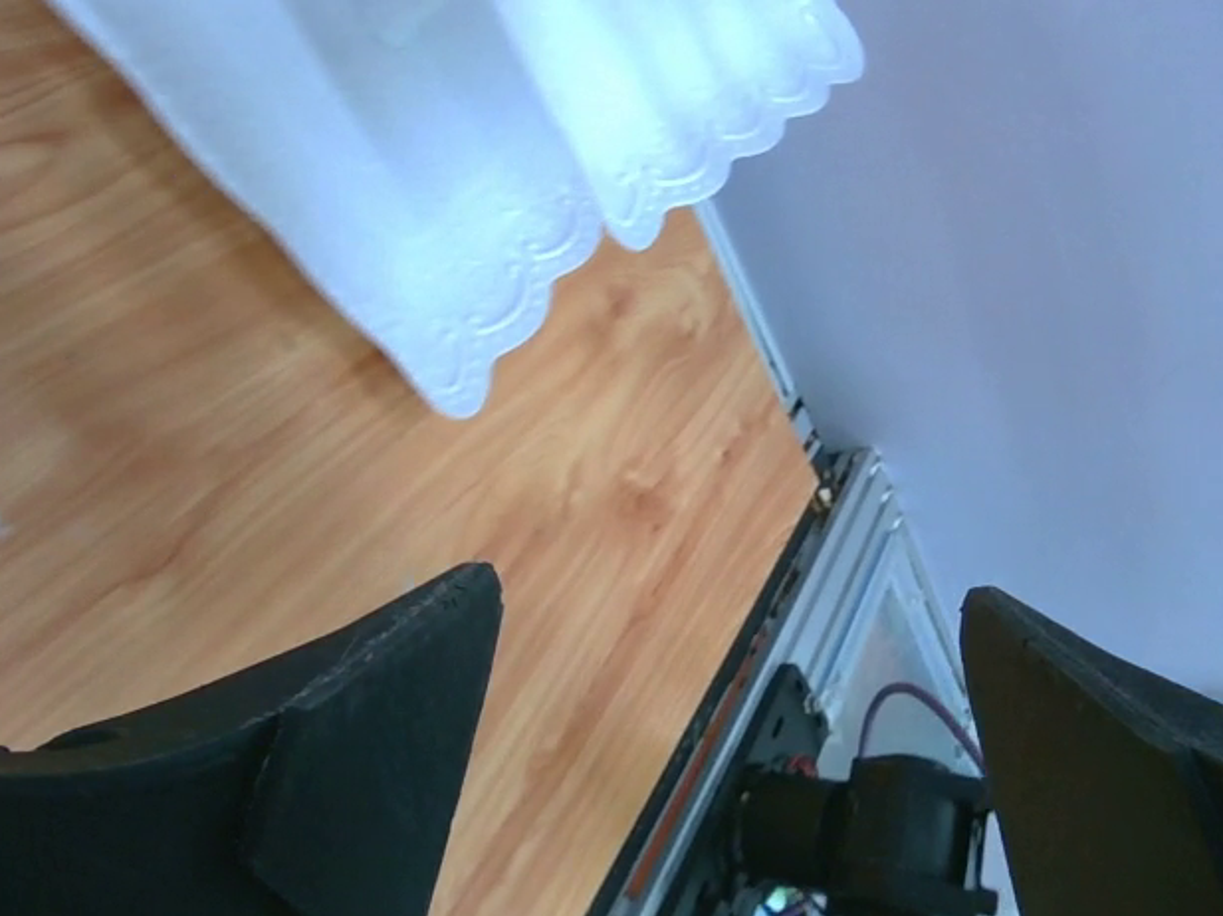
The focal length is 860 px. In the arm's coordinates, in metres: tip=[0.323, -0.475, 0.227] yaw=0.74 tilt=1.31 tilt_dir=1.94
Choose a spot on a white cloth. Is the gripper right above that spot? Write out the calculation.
White cloth: pixel (510, 179)
Spot straight below the gripper: (187, 627)
Error right in the picture ≈ 0.095 m
Error up in the picture ≈ 0.208 m
Picture right, in the arm's axes = (cos(yaw), sin(yaw)) = (cos(0.74), sin(0.74)) = (0.738, 0.674)
Picture up, in the arm's axes = (-sin(yaw), cos(yaw)) = (-0.674, 0.738)
Move = error right × picture right + error up × picture up = 0.095 × (0.738, 0.674) + 0.208 × (-0.674, 0.738) = (-0.070, 0.218) m
New position = tip + move = (0.323, -0.475) + (-0.070, 0.218) = (0.253, -0.257) m
Length of the move = √((-0.070)² + 0.218²) = 0.229 m
Lined up (within 0.02 m)? 0.229 ≥ 0.02, so no
